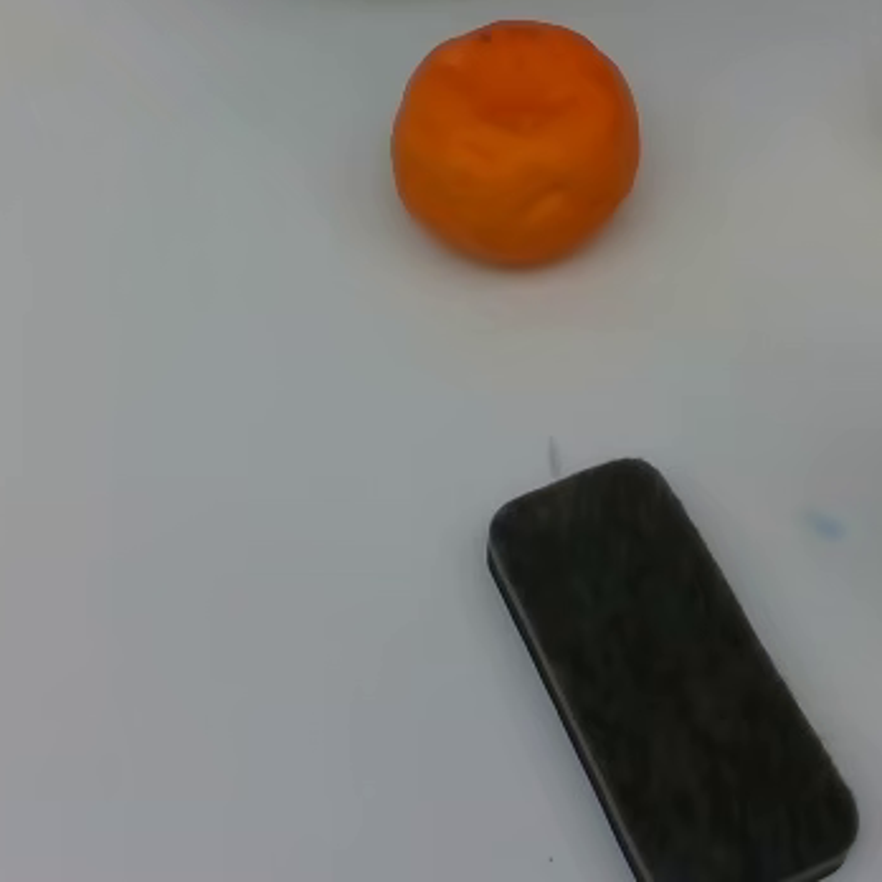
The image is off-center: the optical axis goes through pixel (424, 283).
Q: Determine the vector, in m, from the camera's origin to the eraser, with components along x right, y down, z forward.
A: (0.062, 0.099, 0.399)
